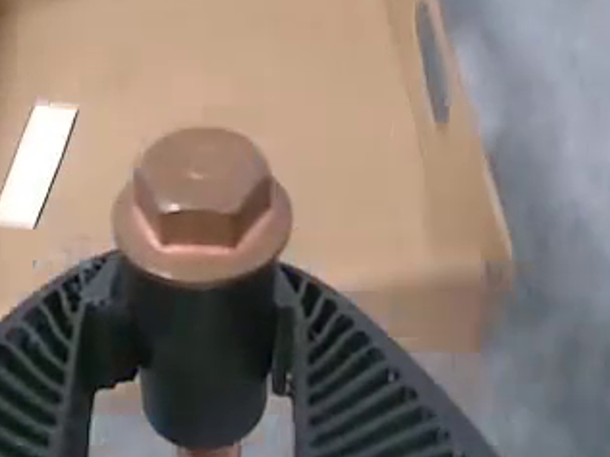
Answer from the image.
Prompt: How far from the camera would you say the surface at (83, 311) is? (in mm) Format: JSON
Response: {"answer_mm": 111}

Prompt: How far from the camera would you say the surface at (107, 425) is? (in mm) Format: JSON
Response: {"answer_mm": 280}

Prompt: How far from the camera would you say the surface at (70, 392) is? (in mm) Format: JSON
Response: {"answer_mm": 99}

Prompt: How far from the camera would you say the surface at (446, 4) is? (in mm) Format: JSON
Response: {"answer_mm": 360}

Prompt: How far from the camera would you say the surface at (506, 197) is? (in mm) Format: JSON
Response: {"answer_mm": 312}

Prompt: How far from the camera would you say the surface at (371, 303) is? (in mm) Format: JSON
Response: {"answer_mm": 236}

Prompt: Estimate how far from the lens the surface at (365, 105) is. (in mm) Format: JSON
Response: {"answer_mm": 335}

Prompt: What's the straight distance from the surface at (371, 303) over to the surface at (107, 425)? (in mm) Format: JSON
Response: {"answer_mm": 100}

